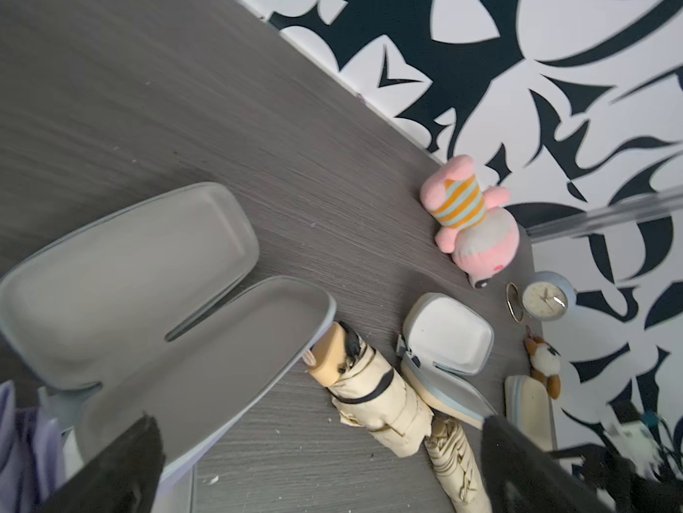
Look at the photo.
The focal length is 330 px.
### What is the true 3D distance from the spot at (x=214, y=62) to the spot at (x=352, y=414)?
Roughly 0.369m

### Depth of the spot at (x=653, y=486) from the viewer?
Roughly 0.419m

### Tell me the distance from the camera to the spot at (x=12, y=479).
Roughly 0.131m

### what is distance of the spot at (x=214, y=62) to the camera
Roughly 0.339m

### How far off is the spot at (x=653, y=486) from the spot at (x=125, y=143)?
Roughly 0.653m

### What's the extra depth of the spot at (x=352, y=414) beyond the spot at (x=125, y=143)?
Roughly 0.070m

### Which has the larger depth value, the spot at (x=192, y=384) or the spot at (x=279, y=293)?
The spot at (x=279, y=293)

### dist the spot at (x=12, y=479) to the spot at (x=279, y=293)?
Roughly 0.186m

